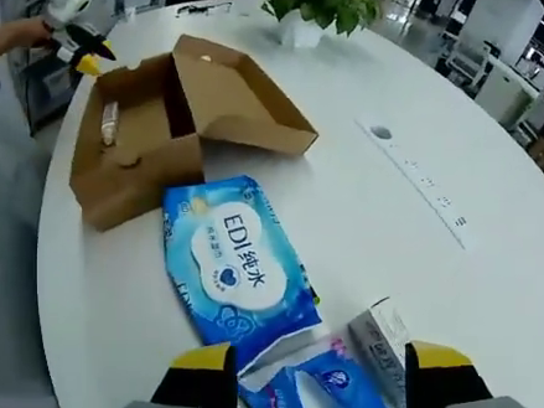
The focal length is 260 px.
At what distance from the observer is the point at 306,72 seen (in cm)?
56.5

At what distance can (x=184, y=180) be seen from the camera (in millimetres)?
293

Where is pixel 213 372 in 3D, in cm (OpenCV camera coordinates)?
(-2.5, 6.1, 8.1)

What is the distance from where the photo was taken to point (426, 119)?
50.1cm

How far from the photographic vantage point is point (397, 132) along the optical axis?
1.464 ft

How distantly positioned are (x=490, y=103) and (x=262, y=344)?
3.129 metres

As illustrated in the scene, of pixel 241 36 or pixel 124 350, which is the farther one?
pixel 241 36

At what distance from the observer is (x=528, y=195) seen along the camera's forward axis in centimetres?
39.5

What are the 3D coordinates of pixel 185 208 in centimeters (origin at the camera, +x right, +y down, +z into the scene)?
(-8.8, 0.3, 25.5)

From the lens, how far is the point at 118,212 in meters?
0.274

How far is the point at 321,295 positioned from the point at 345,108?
14.63 inches

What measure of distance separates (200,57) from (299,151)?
30.7 centimetres

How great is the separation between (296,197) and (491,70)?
10.099 ft

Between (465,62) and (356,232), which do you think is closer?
(356,232)

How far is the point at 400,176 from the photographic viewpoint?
369mm

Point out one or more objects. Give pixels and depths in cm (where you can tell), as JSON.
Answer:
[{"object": "pale tube", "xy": [109, 123], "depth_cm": 36.9}, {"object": "small grey carton", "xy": [383, 344], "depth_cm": 17.3}, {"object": "box", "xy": [140, 149]}, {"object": "blue wet-wipe pack", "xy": [233, 267], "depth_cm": 22.7}]

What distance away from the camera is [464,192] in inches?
14.37

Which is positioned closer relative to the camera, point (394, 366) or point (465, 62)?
point (394, 366)
